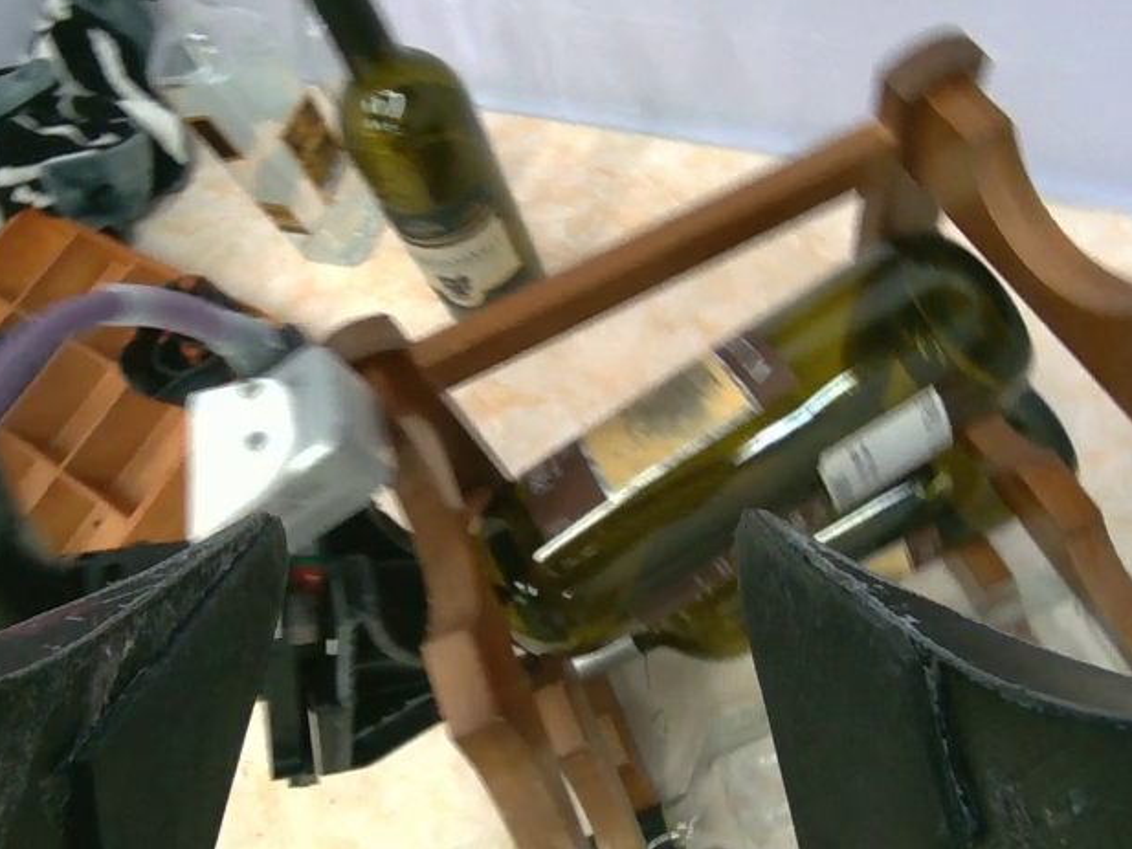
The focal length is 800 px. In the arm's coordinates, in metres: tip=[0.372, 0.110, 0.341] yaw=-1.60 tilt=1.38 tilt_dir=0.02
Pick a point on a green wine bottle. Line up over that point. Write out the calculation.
Green wine bottle: at (832, 396)
Going straight down, the gripper lands at: (676, 740)
Offset right in the image ≈ 0.081 m
Offset up in the image ≈ 0.089 m
Image right, in the arm's axes = (cos(yaw), sin(yaw)) = (cos(-1.60), sin(-1.60)) = (-0.029, -1.000)
Image up, in the arm's axes = (-sin(yaw), cos(yaw)) = (1.000, -0.029)
Move = offset right × image right + offset up × image up = 0.081 × (-0.029, -1.000) + 0.089 × (1.000, -0.029) = (0.087, -0.084) m
Target = tip + move = (0.372, 0.110) + (0.087, -0.084) = (0.459, 0.026) m
Length of the move = √(0.087² + (-0.084)²) = 0.121 m
Lined up before the move (within 0.02 m)? 0.121 ≥ 0.02, so no
